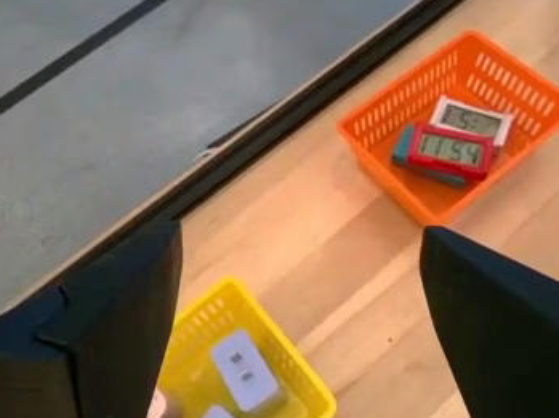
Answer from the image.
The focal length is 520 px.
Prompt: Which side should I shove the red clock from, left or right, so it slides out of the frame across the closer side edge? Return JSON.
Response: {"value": "left"}

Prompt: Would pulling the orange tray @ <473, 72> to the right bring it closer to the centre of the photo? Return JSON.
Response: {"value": "no"}

